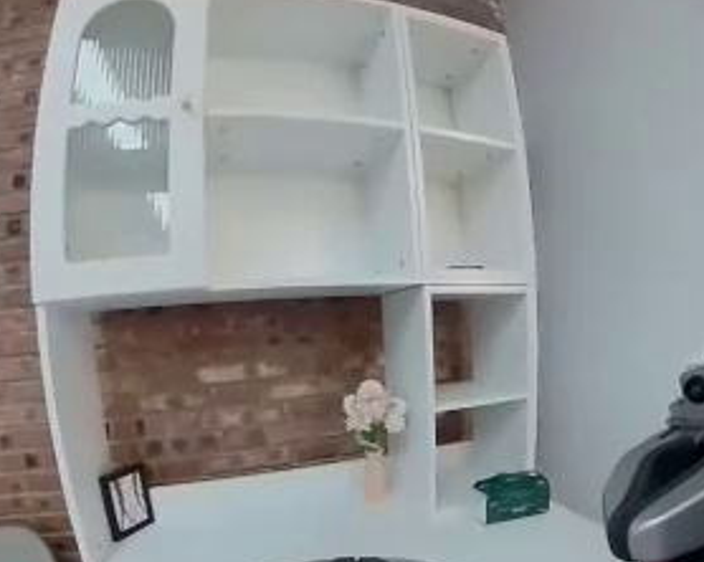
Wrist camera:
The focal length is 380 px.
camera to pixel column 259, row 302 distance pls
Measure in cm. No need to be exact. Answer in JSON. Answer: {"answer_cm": 95}
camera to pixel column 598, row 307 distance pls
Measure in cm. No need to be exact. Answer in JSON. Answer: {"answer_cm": 96}
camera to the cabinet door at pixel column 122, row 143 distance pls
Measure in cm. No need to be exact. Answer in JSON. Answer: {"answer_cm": 61}
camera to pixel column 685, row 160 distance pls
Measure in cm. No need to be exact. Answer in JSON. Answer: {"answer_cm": 74}
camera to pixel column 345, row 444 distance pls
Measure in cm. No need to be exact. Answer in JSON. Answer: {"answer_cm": 98}
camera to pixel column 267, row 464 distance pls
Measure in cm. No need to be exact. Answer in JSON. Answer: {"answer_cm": 90}
